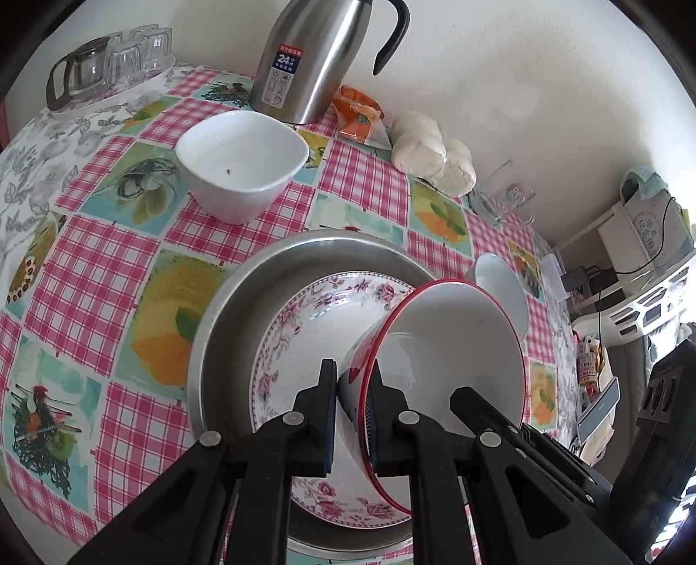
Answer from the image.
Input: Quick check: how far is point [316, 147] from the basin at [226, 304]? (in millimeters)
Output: 277 millimeters
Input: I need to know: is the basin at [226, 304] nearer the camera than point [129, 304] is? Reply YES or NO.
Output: YES
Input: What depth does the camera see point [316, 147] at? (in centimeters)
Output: 31.8 centimeters
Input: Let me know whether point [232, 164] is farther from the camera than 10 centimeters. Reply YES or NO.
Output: YES
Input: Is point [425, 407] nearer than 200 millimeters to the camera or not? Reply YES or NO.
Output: YES
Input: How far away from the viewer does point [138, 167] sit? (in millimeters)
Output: 198 millimeters
